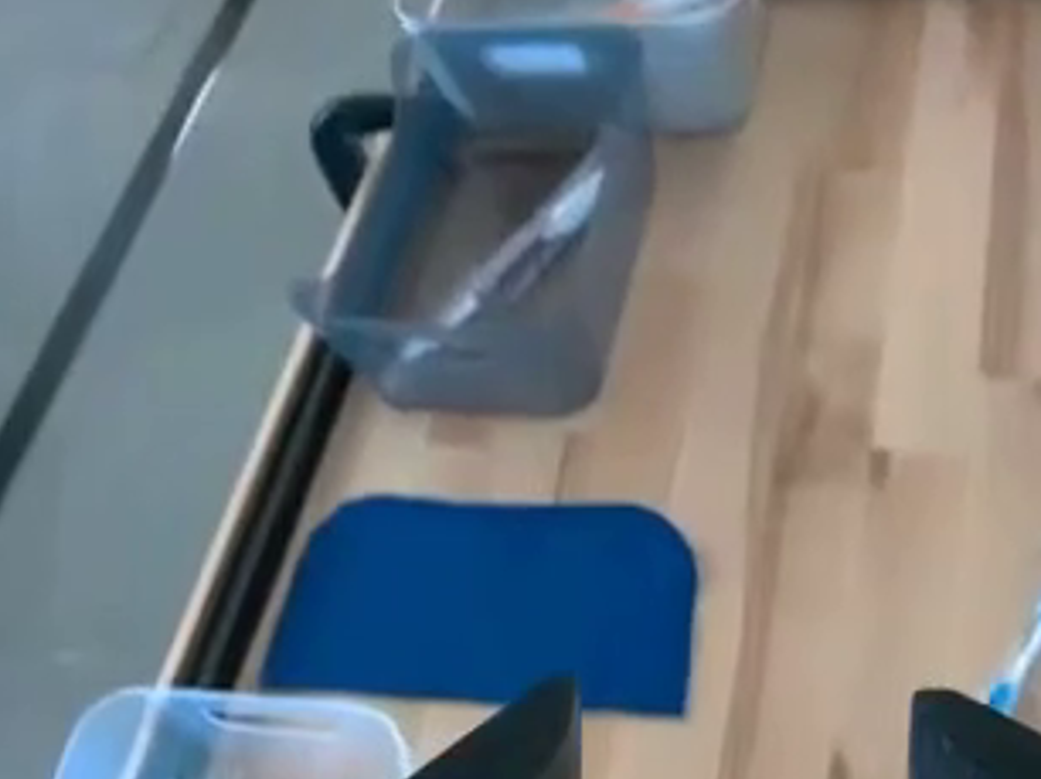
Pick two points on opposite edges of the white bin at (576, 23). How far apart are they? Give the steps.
True size: about 18.8 cm
Edges: (403, 23), (760, 23)
Size in the image = 760 - 403 = 357 px
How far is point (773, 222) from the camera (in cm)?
57.9
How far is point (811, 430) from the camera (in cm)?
51.6
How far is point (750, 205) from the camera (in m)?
0.588
